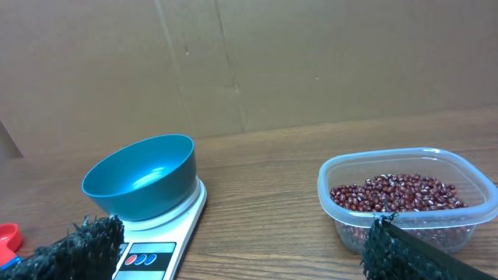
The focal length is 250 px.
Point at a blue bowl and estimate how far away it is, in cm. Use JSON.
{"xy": [138, 194], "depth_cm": 31.4}
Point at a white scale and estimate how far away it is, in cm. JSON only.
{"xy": [158, 236], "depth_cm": 34.2}
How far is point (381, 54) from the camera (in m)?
0.519
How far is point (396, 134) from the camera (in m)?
0.491
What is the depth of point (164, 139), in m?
0.450
